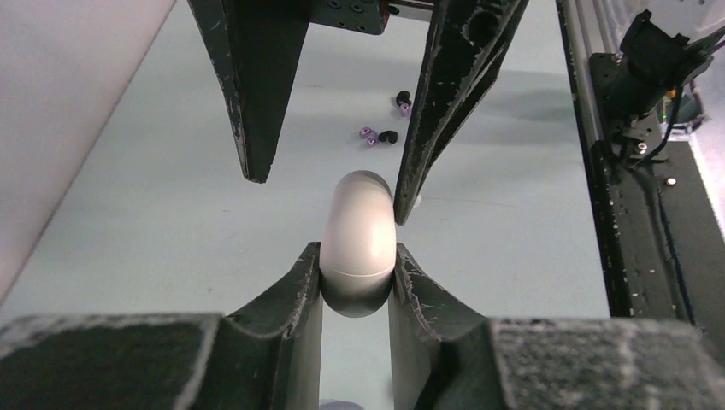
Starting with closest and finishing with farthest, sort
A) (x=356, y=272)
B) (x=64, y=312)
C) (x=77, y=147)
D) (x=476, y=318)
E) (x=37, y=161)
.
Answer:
1. (x=476, y=318)
2. (x=356, y=272)
3. (x=64, y=312)
4. (x=37, y=161)
5. (x=77, y=147)

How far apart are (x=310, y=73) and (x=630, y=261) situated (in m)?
0.512

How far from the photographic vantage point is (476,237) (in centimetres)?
44.9

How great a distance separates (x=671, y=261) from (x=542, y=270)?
14.7 cm

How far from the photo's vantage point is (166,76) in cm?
60.4

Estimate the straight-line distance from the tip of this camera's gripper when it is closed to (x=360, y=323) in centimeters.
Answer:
28.1

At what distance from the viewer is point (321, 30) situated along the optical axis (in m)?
0.638

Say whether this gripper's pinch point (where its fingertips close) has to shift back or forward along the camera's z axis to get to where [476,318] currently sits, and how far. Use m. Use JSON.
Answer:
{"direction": "back", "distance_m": 0.072}

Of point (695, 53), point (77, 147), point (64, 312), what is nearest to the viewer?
point (695, 53)

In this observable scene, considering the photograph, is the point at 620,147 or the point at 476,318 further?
the point at 620,147

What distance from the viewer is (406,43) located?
0.612 m

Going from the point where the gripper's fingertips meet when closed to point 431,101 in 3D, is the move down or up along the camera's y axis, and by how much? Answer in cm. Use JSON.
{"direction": "up", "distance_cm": 5.2}

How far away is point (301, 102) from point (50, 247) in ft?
1.261

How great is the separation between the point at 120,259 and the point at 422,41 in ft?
1.812

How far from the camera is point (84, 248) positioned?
467mm

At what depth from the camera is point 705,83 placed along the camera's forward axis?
53.8 cm

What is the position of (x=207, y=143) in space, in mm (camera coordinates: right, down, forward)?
(-230, -90, 535)

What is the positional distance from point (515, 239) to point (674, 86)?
0.876ft

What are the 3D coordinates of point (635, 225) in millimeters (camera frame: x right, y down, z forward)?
(328, 24, 442)

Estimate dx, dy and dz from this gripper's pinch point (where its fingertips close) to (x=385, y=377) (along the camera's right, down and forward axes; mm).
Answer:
(22, 159, 231)

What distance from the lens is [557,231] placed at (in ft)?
1.471

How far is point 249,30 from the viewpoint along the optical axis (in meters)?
0.129

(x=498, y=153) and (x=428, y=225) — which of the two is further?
(x=498, y=153)

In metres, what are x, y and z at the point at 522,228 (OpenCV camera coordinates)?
(0.194, 0.029, 0.452)

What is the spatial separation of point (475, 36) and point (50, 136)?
59.3 cm

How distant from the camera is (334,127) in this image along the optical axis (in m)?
0.538

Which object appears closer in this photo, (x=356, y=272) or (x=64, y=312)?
(x=356, y=272)
